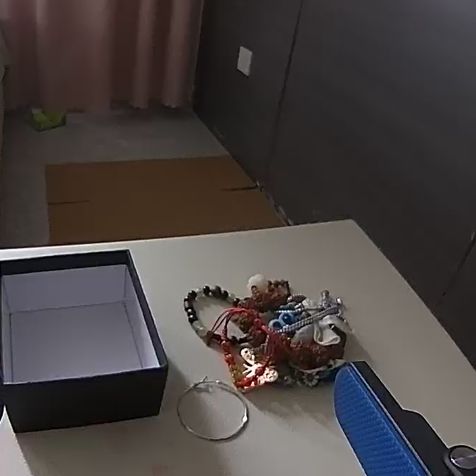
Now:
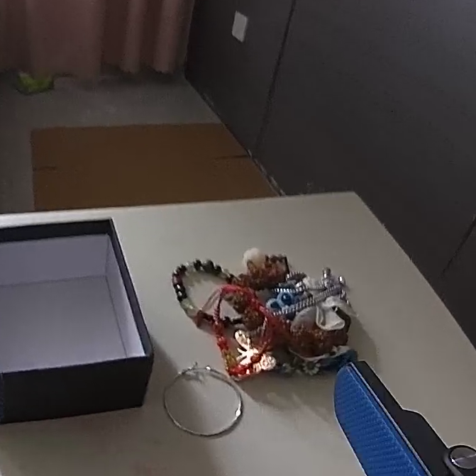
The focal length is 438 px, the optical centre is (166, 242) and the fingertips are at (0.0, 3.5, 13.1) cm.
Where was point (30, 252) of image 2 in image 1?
[56, 280]
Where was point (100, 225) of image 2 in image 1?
[118, 255]
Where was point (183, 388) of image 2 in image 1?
[194, 399]
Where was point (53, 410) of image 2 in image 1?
[78, 417]
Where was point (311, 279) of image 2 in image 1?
[309, 300]
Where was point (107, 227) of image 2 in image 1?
[125, 257]
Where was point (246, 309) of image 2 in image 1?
[250, 329]
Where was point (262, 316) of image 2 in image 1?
[264, 334]
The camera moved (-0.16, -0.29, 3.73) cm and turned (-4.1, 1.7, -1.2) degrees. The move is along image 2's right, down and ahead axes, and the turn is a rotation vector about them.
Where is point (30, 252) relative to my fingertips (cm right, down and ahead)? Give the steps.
Same point in image 1: (56, 280)
Lens distortion: too large to triangulate
Estimated depth ≈ 29.4 cm
Right of the camera ≈ -9.5 cm
Down from the camera ≈ 0.7 cm
From the fingertips = (right, down, depth) − fingertips = (-9.5, 0.7, 29.4) − (0.0, 3.5, 13.1) = (-9.5, -2.8, 16.3) cm
Between the fingers? no
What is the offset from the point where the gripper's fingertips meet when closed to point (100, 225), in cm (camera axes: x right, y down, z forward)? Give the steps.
Same point in image 1: (118, 255)
Lens distortion: small
Without the rotation = (118, 255) rotated by (4.1, -1.7, 1.2) degrees = (105, 222)
Shift in x = 105 − 100 = 5 px, too small to triangulate
Estimated depth ≈ 29.4 cm
Right of the camera = (x − centre x) × depth / focal length = (100 − 166) × 29.4 / 438 = -4.4 cm
Down from the camera = (y − centre y) × depth / focal length = (225 − 242) × 29.4 / 438 = -1.1 cm
From the fingertips = (right, down, depth) − fingertips = (-4.4, -1.1, 29.4) − (0.0, 3.5, 13.1) = (-4.4, -4.6, 16.3) cm
Between the fingers? no
